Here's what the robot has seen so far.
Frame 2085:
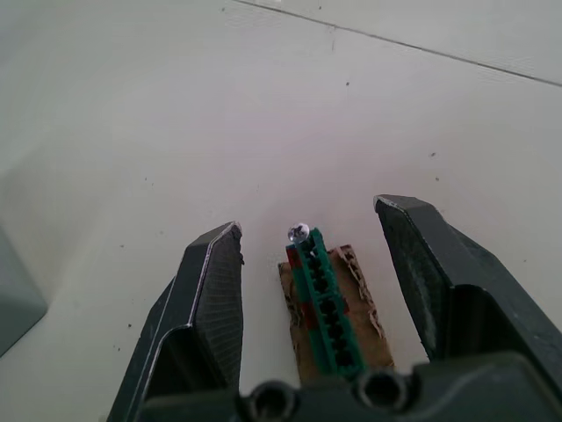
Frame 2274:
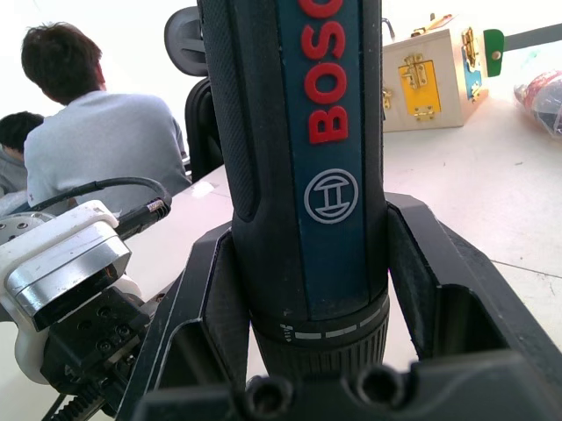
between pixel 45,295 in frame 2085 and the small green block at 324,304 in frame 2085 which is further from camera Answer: Pixel 45,295 in frame 2085
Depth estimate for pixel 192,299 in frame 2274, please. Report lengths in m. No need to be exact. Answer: 0.06 m
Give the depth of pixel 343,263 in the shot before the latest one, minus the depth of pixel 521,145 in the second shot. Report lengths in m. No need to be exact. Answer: -0.28 m
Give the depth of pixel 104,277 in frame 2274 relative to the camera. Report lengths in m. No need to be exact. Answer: 0.14 m
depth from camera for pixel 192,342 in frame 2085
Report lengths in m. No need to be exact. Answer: 0.06 m
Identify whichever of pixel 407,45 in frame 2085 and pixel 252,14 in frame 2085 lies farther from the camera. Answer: Pixel 252,14 in frame 2085
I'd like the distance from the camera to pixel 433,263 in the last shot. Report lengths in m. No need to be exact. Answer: 0.06 m
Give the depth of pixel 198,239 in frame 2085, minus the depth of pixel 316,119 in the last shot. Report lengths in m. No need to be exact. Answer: 0.02 m
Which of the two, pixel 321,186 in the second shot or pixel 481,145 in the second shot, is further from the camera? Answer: Pixel 481,145 in the second shot
